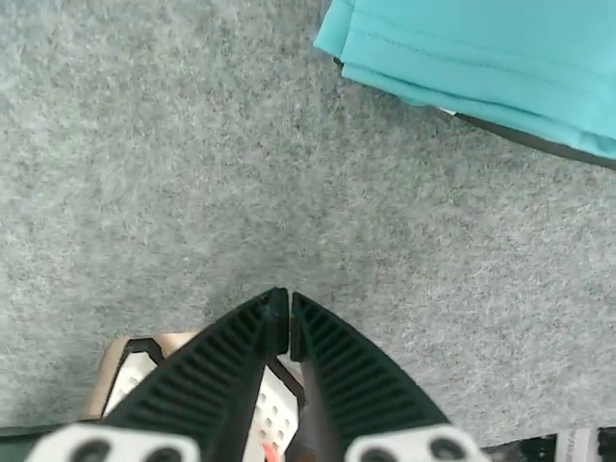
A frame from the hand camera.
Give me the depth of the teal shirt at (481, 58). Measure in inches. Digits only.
6
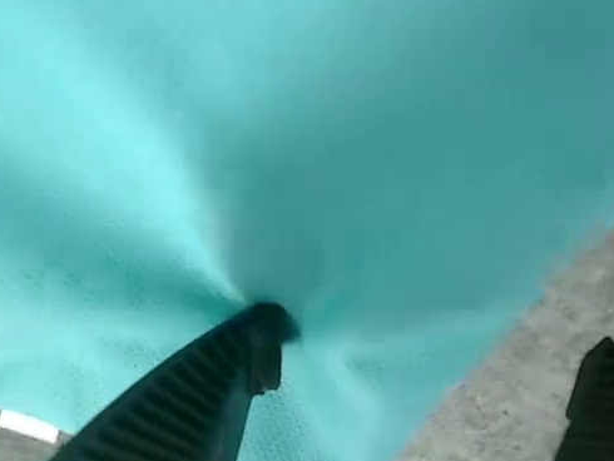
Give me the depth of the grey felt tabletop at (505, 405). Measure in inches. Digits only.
6
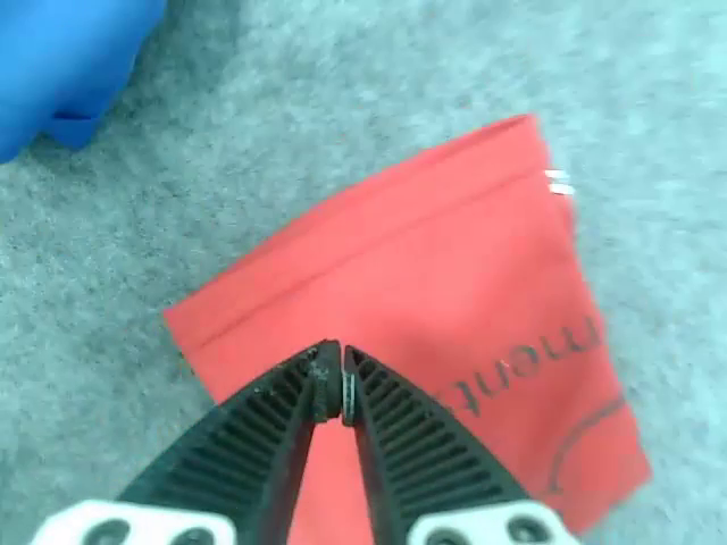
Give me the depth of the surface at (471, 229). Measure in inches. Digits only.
8
